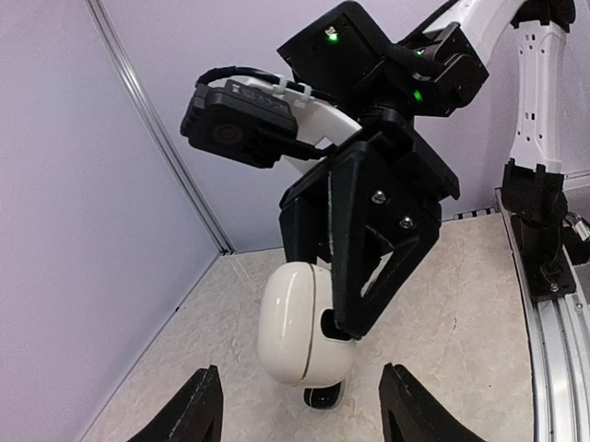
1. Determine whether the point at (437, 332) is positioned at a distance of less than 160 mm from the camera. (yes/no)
No
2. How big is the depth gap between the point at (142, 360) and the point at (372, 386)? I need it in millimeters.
235 mm
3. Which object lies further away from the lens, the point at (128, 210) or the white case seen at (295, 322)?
The point at (128, 210)
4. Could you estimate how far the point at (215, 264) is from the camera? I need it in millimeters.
851 mm
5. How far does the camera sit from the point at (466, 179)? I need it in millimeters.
599 mm
